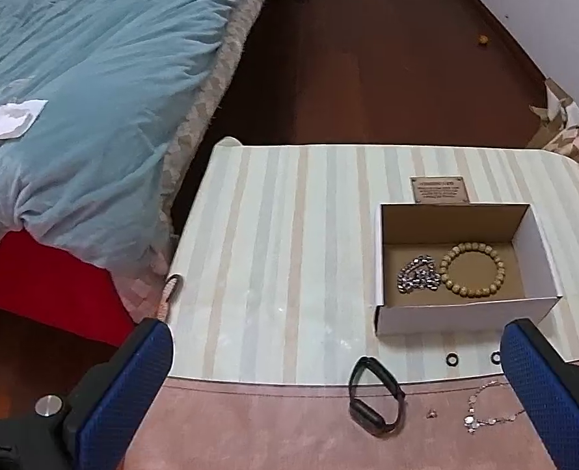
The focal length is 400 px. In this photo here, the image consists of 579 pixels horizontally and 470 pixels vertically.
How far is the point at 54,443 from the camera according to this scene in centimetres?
6.0

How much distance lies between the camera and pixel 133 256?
500 millimetres

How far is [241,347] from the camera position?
0.412 meters

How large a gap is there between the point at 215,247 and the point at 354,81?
1.188m

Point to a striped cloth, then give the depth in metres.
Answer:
[292, 232], 0.494 metres

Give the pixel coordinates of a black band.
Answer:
[375, 392]

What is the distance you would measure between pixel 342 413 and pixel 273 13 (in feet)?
7.017

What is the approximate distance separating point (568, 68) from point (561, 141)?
1.792ft

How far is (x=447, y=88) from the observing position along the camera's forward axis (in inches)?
54.28

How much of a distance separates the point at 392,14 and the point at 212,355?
6.626 feet

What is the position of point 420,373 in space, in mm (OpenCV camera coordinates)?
(127, 140, 367)

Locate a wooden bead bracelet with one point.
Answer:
(471,271)

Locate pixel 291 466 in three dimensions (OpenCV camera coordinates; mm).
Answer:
(-3, 217, 330)

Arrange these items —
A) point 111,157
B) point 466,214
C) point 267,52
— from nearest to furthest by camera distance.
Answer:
point 466,214 < point 111,157 < point 267,52

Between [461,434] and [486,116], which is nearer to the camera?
[461,434]

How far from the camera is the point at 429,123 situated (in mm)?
1265

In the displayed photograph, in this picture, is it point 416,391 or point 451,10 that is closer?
point 416,391

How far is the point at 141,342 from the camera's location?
0.317ft

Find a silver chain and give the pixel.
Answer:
(415,274)

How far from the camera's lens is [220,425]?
0.362 metres

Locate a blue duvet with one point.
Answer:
[58,102]

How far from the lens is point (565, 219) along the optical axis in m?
0.444

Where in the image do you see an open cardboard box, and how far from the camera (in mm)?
(464,320), 356 mm
